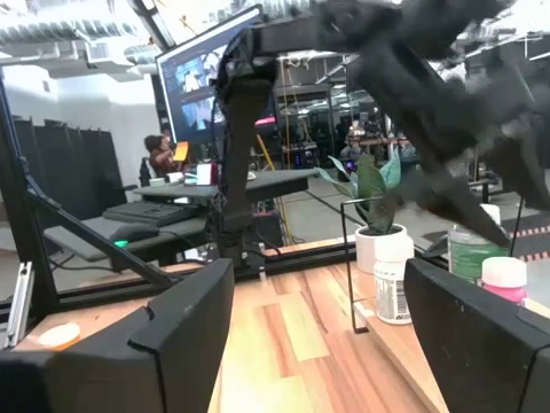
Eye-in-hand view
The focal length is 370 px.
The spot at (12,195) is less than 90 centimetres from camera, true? yes
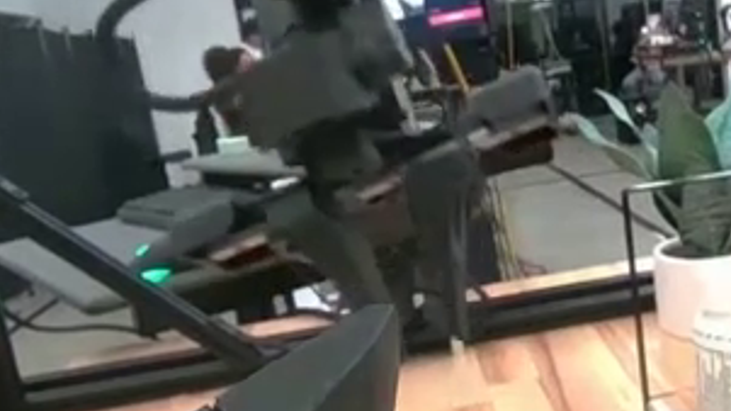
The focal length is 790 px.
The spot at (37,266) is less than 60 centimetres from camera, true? no
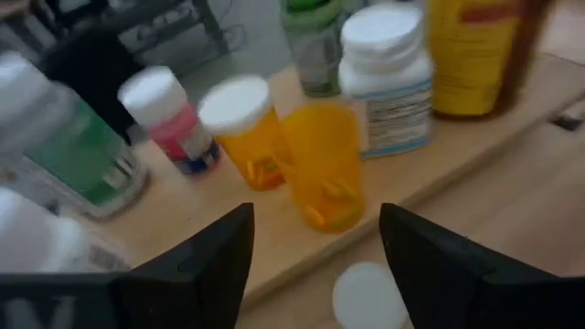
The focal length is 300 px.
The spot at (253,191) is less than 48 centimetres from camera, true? yes
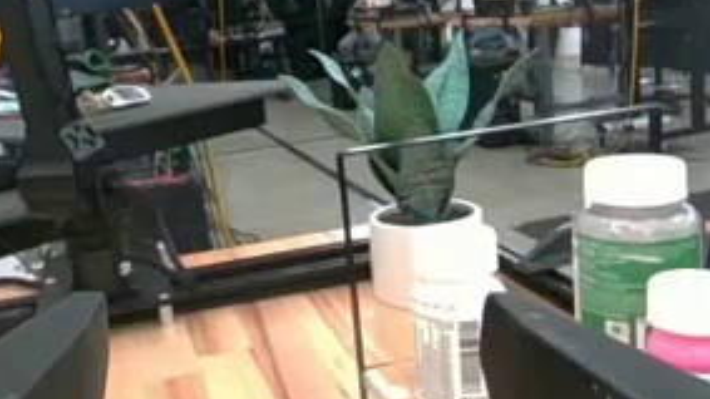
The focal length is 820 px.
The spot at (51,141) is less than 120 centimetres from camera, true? yes
